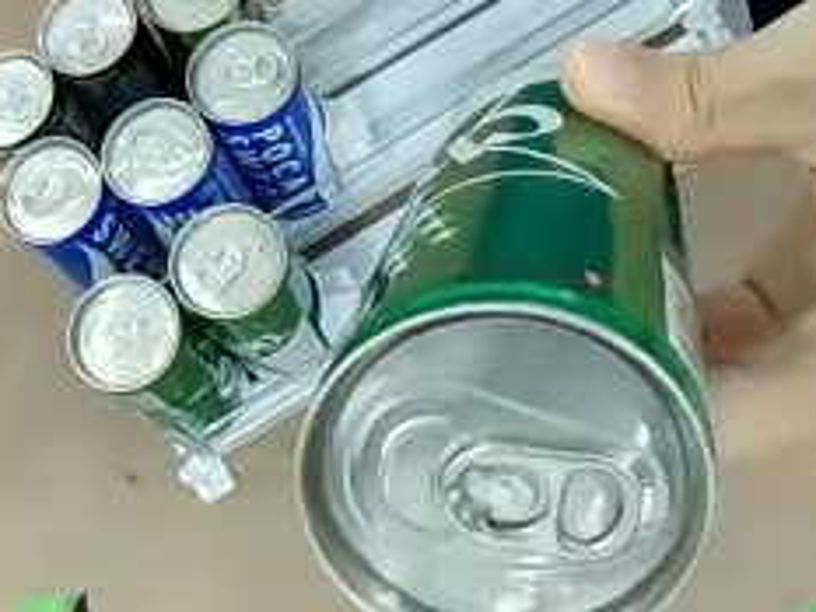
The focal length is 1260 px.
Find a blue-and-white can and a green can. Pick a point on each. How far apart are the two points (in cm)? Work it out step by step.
Blue-and-white can: pixel (250, 92), depth ≈ 55.6 cm
Green can: pixel (131, 347), depth ≈ 52.8 cm
Gap in the image plane ≈ 12.3 cm
Depth gap = 55.6 - 52.8 = 2.8 cm
Straight-line distance = √(gap in the image plane² + depth gap²) = √(12.3² + 2.8²) = 12.6 cm
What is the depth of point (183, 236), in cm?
53.7
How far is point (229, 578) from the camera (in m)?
0.636
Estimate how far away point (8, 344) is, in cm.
68.7
